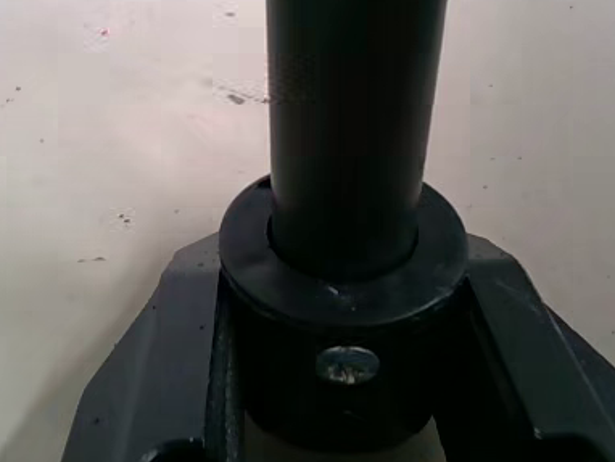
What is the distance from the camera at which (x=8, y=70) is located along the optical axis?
0.465ft

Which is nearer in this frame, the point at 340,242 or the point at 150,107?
the point at 340,242

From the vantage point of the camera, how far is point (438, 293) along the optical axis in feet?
0.227

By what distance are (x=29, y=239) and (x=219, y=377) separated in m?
0.066

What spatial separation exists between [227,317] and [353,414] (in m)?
0.019

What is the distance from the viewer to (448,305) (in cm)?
7.0

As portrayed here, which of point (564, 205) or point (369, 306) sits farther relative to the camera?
point (564, 205)

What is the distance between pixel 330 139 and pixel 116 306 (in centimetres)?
5.9

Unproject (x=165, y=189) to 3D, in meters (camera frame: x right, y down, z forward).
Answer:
(-0.027, -0.008, 0.121)

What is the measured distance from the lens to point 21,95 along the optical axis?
5.37 inches

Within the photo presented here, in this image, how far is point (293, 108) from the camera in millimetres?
61

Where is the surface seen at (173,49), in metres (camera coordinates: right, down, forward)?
(-0.033, -0.044, 0.150)

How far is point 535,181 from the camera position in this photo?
12.8 centimetres

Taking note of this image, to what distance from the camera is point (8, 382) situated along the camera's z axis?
0.095m

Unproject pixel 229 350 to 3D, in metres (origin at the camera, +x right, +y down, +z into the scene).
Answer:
(-0.008, 0.013, 0.068)

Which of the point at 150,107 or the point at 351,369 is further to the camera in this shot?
the point at 150,107

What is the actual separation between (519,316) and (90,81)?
0.361 ft

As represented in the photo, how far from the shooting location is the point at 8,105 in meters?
0.134

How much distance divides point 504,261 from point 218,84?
86 mm

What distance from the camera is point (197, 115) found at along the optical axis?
135mm

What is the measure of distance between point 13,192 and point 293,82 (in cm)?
8.1
